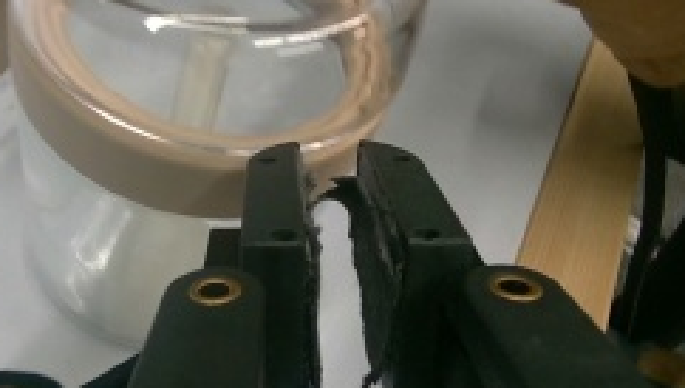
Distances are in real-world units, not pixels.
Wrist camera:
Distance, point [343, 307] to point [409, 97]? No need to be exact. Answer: About 0.11 m.
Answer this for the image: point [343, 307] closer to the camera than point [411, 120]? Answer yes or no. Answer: Yes.
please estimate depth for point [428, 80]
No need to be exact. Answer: About 0.29 m.
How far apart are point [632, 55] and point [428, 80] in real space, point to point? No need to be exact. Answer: About 0.09 m.
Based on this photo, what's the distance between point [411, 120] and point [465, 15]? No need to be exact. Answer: About 0.10 m.
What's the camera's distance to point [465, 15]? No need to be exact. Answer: About 0.34 m.
